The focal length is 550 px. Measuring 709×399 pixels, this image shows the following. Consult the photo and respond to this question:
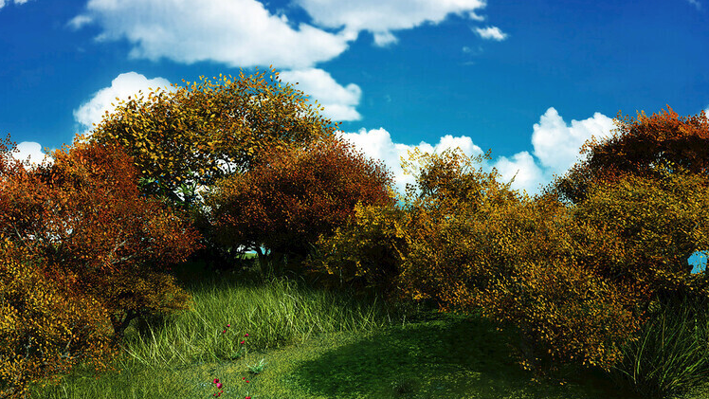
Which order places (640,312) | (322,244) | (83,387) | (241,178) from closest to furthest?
(640,312), (83,387), (322,244), (241,178)

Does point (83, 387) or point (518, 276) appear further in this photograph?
point (83, 387)

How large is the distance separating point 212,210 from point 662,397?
11.8 m

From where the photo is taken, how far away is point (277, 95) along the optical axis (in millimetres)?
18030

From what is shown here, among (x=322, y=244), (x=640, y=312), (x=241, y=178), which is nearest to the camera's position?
(x=640, y=312)

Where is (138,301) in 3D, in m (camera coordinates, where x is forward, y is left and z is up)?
(10.40, 4.11, -1.95)

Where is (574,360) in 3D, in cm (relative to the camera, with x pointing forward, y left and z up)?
(789, -300, -220)

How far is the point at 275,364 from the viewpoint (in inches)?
355

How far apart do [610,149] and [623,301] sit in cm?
1219

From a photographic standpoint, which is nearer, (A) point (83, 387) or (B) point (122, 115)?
(A) point (83, 387)

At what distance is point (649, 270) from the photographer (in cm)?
767

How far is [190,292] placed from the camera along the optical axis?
46.4 ft

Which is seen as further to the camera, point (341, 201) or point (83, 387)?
point (341, 201)

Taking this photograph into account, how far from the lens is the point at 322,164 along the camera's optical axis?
13.9 m

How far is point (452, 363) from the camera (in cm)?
849

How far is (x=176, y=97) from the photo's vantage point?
17.2 m

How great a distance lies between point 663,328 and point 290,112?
1308 cm

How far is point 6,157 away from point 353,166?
8.36 metres

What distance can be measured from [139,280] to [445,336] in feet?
18.8

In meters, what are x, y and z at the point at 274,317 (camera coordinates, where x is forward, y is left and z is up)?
(10.65, 1.55, -2.25)

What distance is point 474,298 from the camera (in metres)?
7.52

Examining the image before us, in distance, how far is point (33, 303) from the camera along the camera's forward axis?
7.43 m

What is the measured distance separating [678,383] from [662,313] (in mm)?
1235
